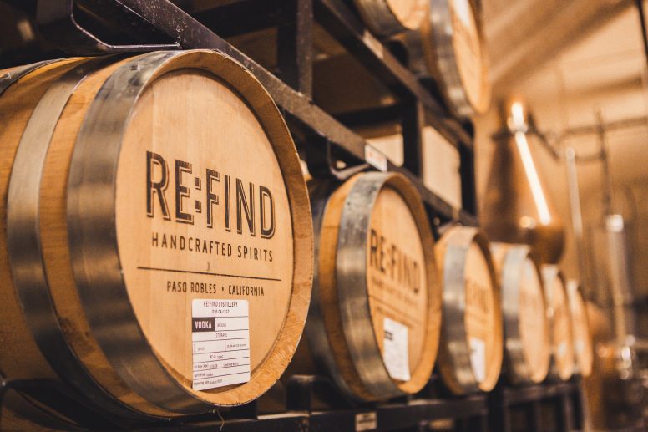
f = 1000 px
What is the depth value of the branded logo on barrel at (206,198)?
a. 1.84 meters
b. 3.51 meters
a. 1.84 meters
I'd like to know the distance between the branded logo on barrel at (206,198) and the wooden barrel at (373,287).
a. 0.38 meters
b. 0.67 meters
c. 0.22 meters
b. 0.67 meters
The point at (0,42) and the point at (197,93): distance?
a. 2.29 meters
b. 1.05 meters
b. 1.05 meters
